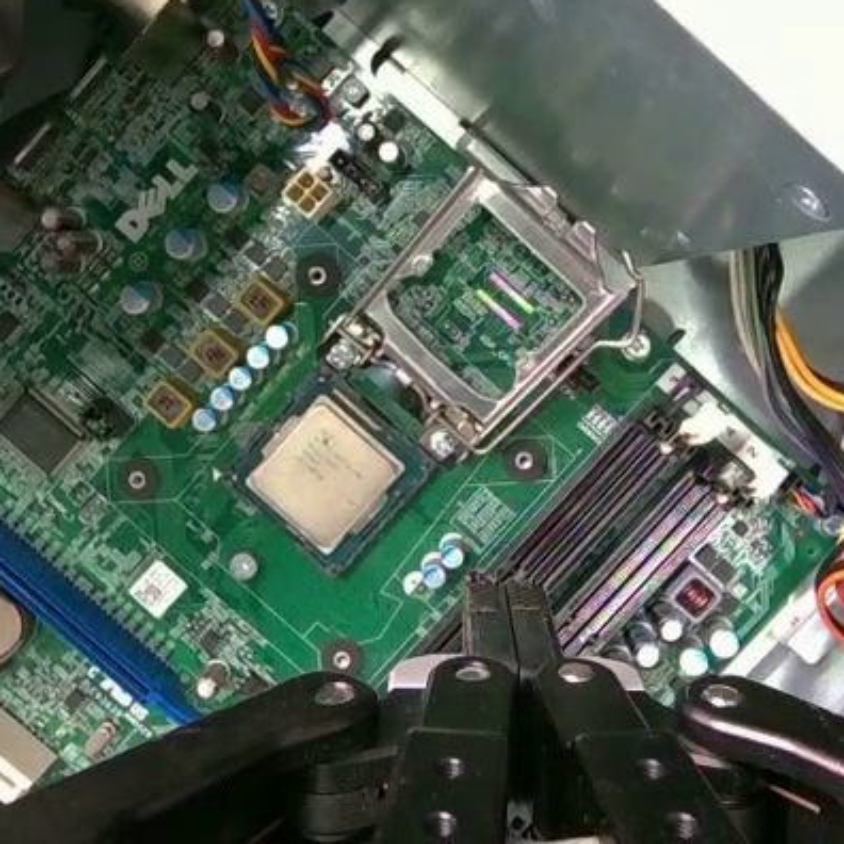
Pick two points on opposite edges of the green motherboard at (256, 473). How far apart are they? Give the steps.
Actual span ≈ 15.8 cm
Edge pixels: (12, 247), (436, 640)
Span in the image = sqrt((436 - 12)^2 + (640 - 247)^2) = 578 px
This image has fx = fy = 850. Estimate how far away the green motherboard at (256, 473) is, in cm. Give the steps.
Distance from the camera = focal length * actual span / span in the image = 850 * 15.8 / 578 = 23.2 cm
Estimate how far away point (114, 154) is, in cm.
22.8
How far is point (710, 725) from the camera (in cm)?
10.1
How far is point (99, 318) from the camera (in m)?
0.230
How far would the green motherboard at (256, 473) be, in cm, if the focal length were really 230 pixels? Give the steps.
Distance from the camera = focal length * actual span / span in the image = 230 * 15.8 / 578 = 6.3 cm
